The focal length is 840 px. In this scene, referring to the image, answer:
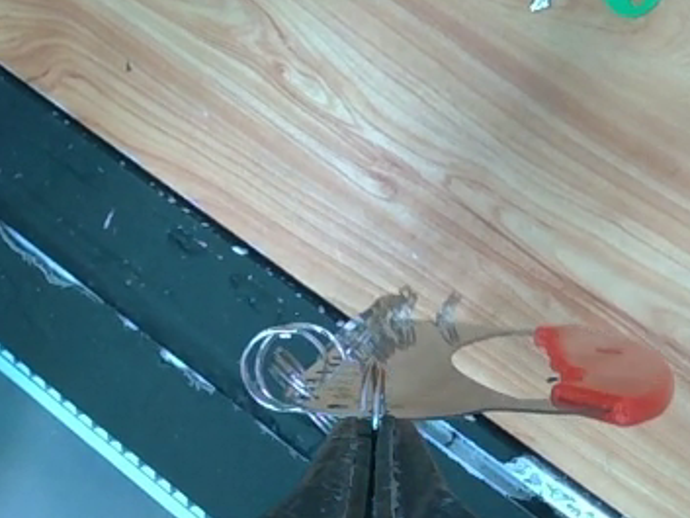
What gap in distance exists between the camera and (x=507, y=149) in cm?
34.9

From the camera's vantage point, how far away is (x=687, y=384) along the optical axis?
0.327 meters

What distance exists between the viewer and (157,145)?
15.88 inches

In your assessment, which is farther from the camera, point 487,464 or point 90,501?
point 90,501

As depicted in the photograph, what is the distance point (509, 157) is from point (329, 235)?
0.085 metres

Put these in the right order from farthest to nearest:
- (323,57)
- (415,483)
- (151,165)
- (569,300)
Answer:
1. (151,165)
2. (323,57)
3. (569,300)
4. (415,483)

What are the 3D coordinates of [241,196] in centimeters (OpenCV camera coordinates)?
(-4.7, -2.8, 39.0)

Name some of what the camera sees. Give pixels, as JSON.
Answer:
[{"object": "keyring", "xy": [431, 374]}]

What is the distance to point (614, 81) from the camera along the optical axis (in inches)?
13.14

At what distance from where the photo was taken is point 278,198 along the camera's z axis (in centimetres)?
38.4

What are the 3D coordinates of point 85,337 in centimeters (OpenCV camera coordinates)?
(-12.8, 3.9, 41.6)

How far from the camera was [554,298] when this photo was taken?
1.127ft

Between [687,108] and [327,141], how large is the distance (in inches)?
5.85

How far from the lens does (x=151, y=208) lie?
40.4cm

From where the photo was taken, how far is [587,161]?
33.8 centimetres

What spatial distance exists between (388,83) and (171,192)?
4.58 inches

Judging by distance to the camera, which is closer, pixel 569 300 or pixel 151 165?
pixel 569 300

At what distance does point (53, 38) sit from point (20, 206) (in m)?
0.084
